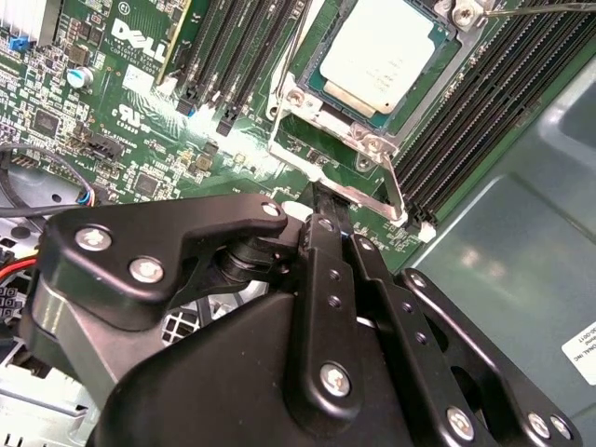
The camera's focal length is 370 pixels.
Please tell me the depth of the surface at (354, 314) as seen from the camera. [cm]

8.5cm

What's the camera depth reading for the surface at (284, 33) (cm)?

17.0cm

What's the range from the camera to the surface at (556, 184) (cm)?

16.4cm

What's the range from the camera to the surface at (104, 124) (cm)?

19.3cm

In this picture, how far from the camera is the surface at (457, 192) (cm)?

21.0cm

If you measured from the camera, would the surface at (529, 363) or the surface at (534, 160) be closer?

the surface at (529, 363)

